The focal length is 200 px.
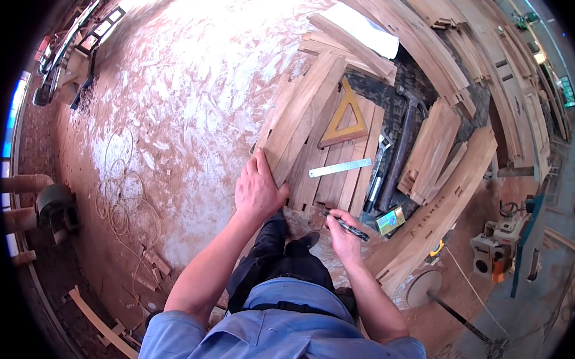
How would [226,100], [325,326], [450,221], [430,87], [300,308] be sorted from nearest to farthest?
[325,326], [300,308], [450,221], [430,87], [226,100]

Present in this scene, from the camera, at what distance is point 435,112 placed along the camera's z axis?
47.1 cm

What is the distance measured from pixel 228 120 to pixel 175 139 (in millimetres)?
435

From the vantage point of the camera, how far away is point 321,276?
527mm

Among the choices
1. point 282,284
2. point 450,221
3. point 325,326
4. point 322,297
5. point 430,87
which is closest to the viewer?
point 325,326

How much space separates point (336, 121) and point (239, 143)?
89.0 cm

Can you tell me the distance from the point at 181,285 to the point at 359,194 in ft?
1.502

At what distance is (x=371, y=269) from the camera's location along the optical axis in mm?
488

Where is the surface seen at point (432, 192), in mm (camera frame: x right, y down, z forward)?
(454, 38, 500)

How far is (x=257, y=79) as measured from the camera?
1.242m

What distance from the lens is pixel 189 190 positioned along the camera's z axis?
49.80 inches

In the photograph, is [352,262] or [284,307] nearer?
[284,307]

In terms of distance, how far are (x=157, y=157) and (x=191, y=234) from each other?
63.9cm

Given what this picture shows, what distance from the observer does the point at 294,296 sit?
0.336m

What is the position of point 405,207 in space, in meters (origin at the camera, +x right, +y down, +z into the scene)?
(0.373, 0.087, 0.539)

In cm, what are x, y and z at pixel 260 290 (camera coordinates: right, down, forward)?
(-6.1, 23.8, 37.6)

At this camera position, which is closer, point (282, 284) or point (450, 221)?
point (282, 284)

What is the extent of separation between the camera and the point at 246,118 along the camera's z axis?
4.102 feet

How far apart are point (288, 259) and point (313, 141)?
1.234 ft

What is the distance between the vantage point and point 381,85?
0.536 metres

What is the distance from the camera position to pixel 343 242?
0.377 metres

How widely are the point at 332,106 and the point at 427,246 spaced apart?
489 millimetres

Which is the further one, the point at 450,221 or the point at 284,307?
the point at 450,221
